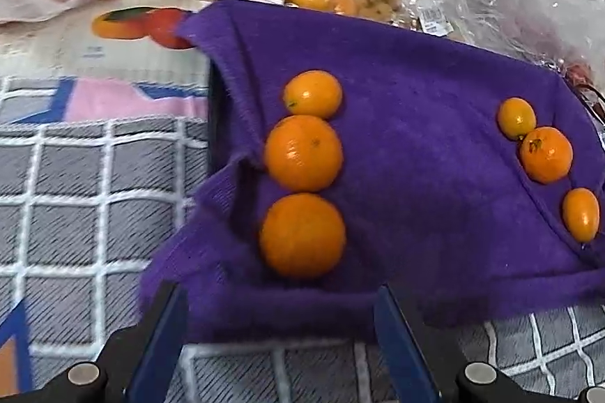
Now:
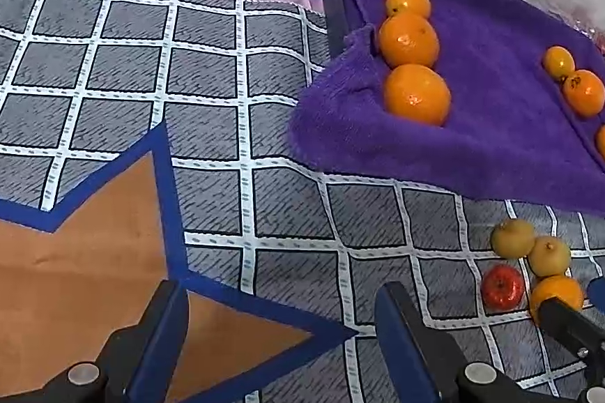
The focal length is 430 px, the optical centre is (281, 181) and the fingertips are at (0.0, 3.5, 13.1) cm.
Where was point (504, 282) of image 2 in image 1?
out of view
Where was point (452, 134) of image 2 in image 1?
[329, 298]
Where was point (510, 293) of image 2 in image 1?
out of view
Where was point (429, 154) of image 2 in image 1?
[304, 321]
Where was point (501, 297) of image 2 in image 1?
out of view
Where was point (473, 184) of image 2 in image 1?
[374, 332]
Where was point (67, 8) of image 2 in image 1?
out of view
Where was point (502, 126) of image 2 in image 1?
[431, 231]
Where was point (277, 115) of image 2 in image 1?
[132, 287]
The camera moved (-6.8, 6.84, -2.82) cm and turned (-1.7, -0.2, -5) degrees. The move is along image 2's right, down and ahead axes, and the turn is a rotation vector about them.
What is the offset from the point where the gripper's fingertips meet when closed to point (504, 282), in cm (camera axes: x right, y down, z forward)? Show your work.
Same point in image 1: out of view, so can't triangulate
Depth ≈ 19.1 cm
Right of the camera ≈ 11.3 cm
Down from the camera ≈ 5.1 cm
Offset = (right, down, depth) − fingertips = (11.3, 5.1, 19.1) − (0.0, 3.5, 13.1) = (11.3, 1.6, 6.0) cm
Between the fingers? no
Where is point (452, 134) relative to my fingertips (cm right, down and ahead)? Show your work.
Same point in image 1: (329, 298)
Lens distortion: small
With the camera's turn undone = (329, 298) rotated by (1.7, 0.2, 5) degrees = (320, 288)
Shift in y = 288 − 134 = 154 px
Pixels from centre = 288 − 181 = 107 px
Depth = (focal length × move down − pixels from centre × move ahead) ÷ shift = (430 × 6.84 − 107 × (-2.82)) ÷ 154 = (2941.2 − (-301.74)) ÷ 154 = 3242.94 ÷ 154 = 21.1 cm
Right of the camera ≈ 8.9 cm
Down from the camera ≈ -2.4 cm
Offset = (right, down, depth) − fingertips = (8.9, -2.4, 21.1) − (0.0, 3.5, 13.1) = (8.9, -5.9, 8.0) cm
Between the fingers? no
